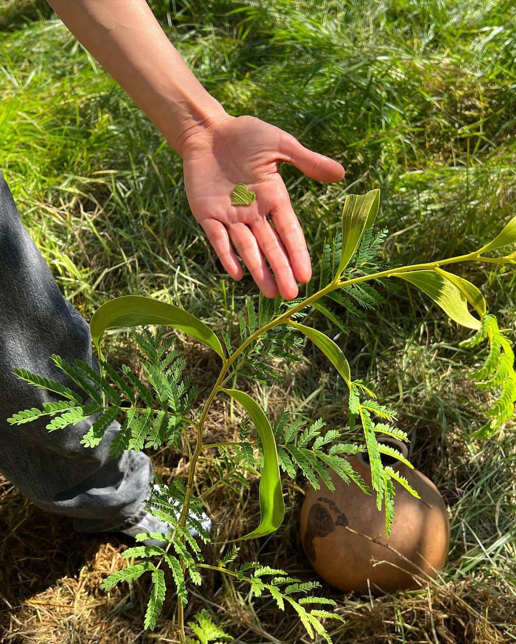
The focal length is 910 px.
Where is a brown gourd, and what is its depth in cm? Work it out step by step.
Pixel: (365, 518)
Edge pixels: (301, 535), (449, 527)
Apparent size = sqrt((449 - 301)^2 + (535 - 527)^2) = 148 px
Real size: about 21.0 cm
Depth = focal length * real size / apparent size = 910 * 21.0 / 148 = 129.1 cm
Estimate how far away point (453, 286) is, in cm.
90.1
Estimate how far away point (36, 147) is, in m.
1.848
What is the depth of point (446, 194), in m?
1.674
